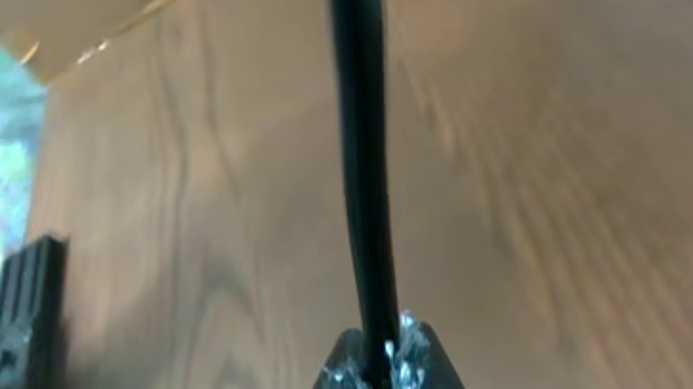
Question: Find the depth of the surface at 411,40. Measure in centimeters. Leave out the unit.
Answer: 57.2

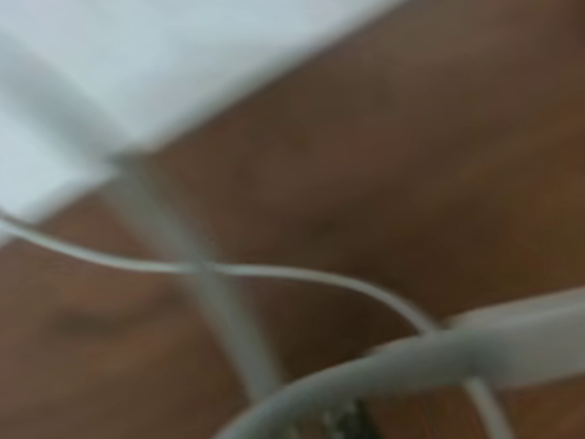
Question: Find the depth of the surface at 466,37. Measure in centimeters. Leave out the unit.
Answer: 33.3

